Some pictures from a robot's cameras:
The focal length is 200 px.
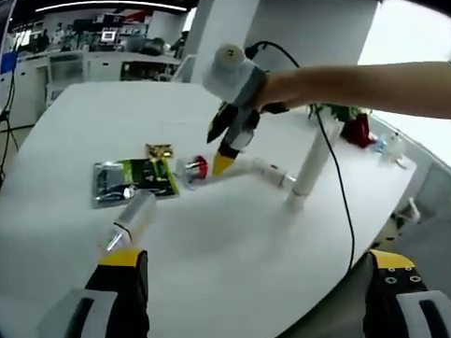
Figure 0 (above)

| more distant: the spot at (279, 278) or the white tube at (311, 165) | The white tube at (311, 165). |
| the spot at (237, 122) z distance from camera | 0.286 m. |
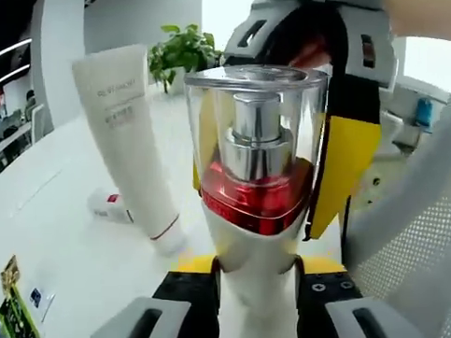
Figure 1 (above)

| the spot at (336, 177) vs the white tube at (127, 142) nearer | The spot at (336, 177). |
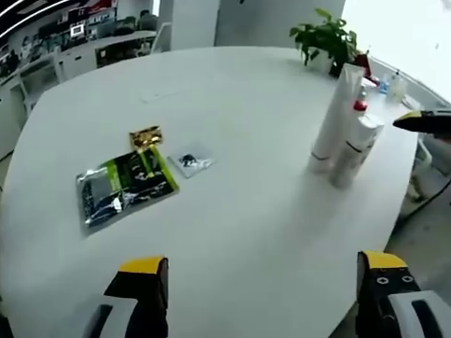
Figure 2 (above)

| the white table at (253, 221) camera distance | 0.245 m. |
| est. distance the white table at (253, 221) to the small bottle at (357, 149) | 0.177 m. |
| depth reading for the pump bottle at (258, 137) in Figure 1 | 0.053 m. |
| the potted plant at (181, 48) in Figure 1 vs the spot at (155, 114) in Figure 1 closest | The spot at (155, 114) in Figure 1. |
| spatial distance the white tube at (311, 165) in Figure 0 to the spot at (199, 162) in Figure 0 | 0.207 m. |
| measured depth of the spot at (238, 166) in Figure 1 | 0.059 m. |
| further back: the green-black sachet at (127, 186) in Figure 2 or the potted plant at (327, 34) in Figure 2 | The potted plant. |
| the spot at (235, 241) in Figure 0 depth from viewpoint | 0.285 m. |
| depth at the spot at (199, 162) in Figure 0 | 0.375 m. |
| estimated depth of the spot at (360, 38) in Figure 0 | 1.727 m. |
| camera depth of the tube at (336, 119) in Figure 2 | 0.238 m. |
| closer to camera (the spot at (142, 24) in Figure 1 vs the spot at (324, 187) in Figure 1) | The spot at (324, 187) in Figure 1. |
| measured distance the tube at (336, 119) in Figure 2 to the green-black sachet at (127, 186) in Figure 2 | 0.318 m. |
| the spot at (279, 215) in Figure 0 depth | 0.352 m. |
